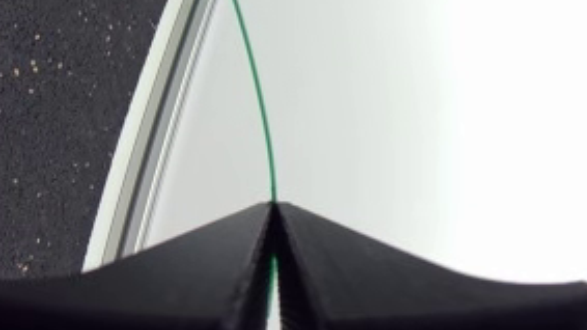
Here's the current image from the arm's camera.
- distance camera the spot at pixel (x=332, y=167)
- approximately 24.2 in
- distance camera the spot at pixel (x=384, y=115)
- approximately 24.9 in
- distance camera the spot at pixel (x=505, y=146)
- approximately 24.4 in
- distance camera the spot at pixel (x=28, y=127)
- approximately 12.3 in
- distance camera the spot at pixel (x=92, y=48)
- approximately 15.1 in
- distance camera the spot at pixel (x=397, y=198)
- approximately 23.8 in
